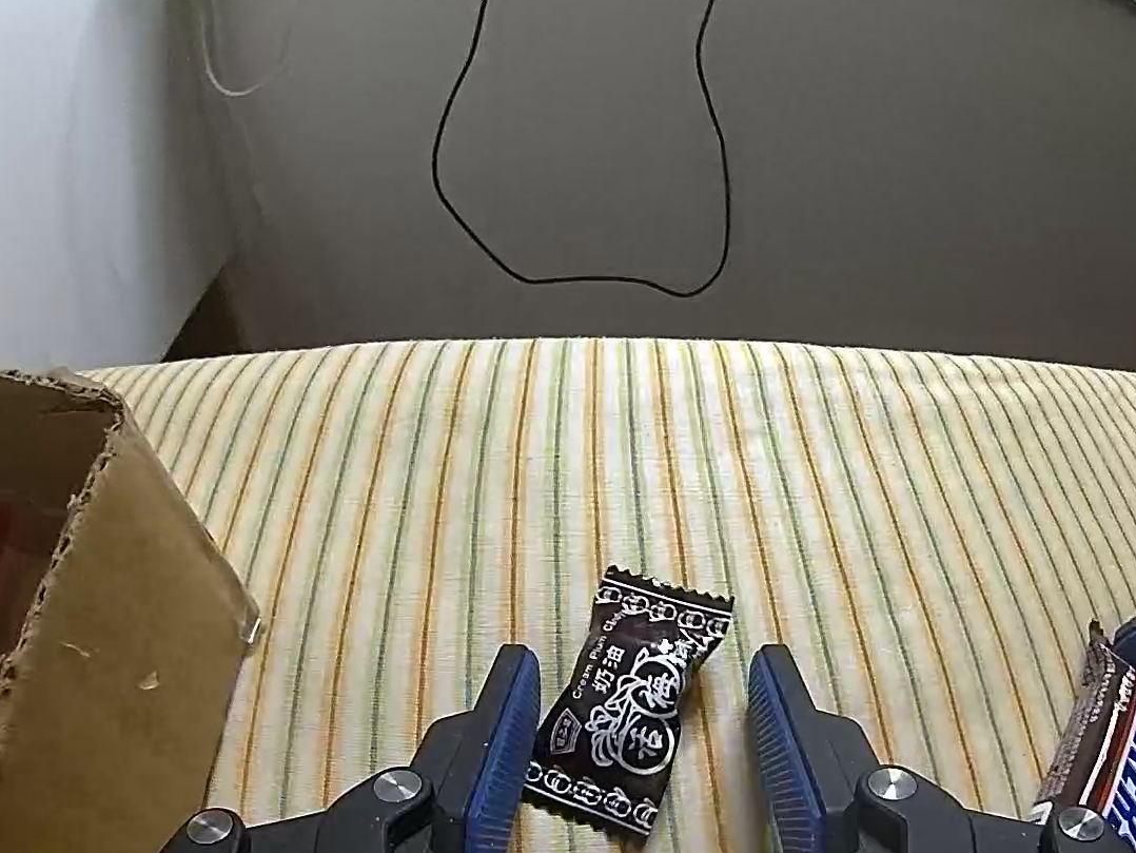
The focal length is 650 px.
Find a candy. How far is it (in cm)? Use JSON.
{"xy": [626, 713], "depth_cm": 11.4}
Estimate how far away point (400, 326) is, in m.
0.51
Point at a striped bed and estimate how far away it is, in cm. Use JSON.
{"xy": [869, 470], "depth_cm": 16.8}
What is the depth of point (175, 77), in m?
0.30
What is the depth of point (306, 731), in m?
0.11
